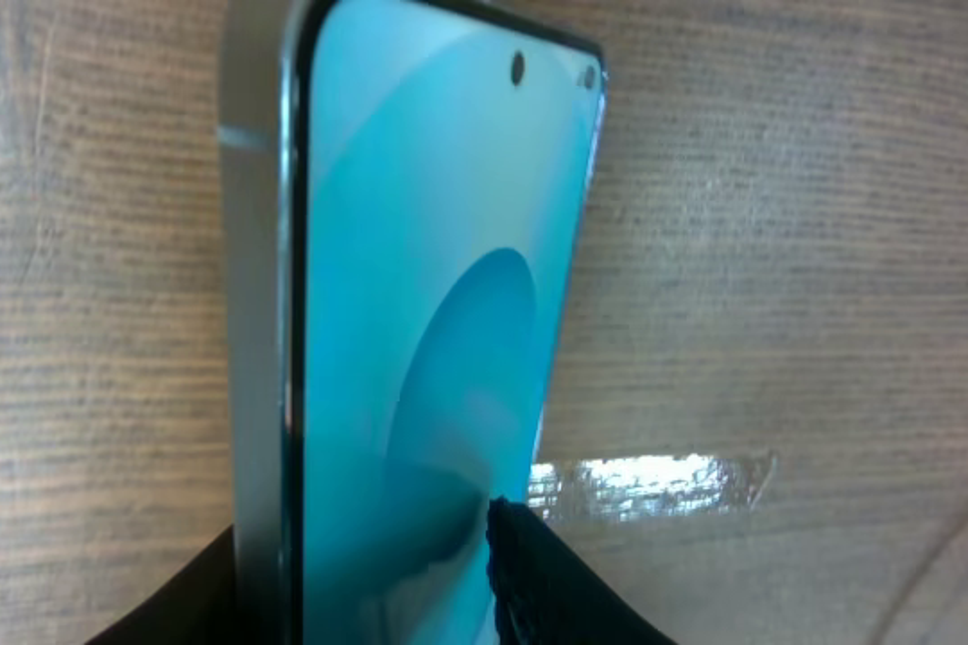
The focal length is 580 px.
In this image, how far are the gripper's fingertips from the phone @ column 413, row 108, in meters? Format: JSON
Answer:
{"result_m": 0.065}
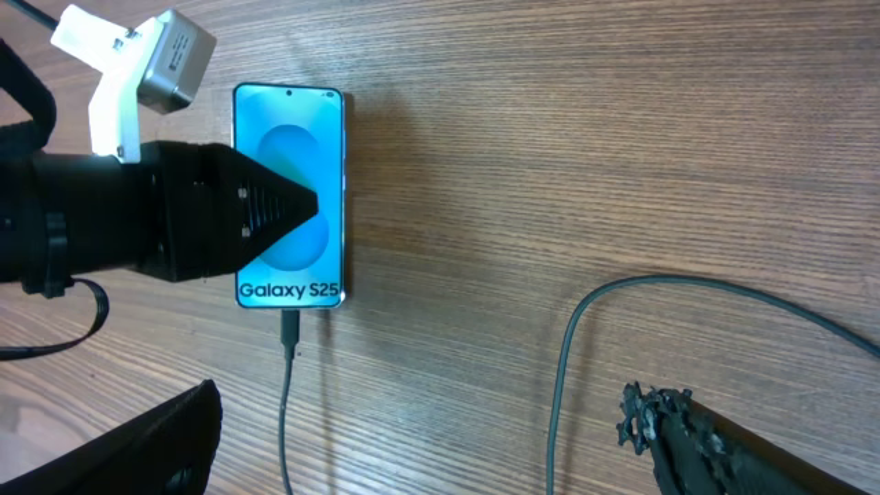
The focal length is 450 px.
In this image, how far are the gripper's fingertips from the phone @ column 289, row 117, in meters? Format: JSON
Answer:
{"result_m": 0.229}
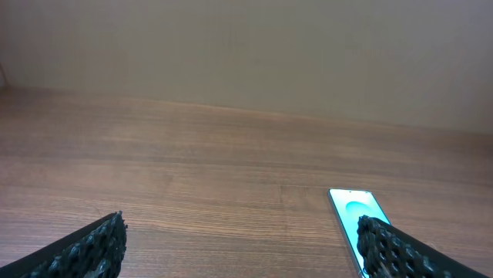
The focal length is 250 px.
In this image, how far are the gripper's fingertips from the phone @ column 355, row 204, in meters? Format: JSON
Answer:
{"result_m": 0.315}
